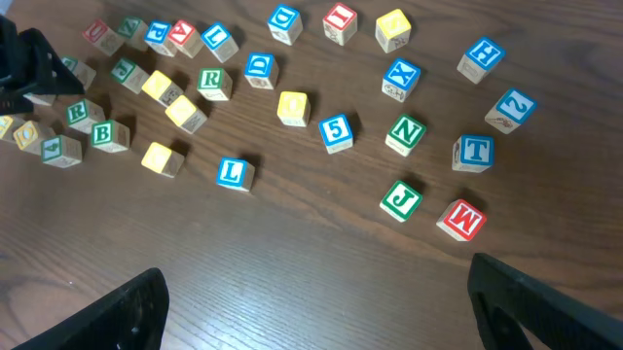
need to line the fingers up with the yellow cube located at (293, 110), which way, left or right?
That's left.
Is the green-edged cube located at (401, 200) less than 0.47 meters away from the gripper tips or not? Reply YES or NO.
YES
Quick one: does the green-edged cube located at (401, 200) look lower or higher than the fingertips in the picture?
The green-edged cube located at (401, 200) is higher in the picture.
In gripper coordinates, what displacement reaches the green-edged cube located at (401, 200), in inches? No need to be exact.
It's 4 inches right, 3 inches down and 8 inches forward in the gripper's frame.
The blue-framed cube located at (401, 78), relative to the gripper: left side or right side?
Pretty sure it's right.
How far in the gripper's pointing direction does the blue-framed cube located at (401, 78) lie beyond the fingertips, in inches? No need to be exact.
11 inches more.
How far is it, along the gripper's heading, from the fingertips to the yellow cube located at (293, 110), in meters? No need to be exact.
Something like 0.28 meters.
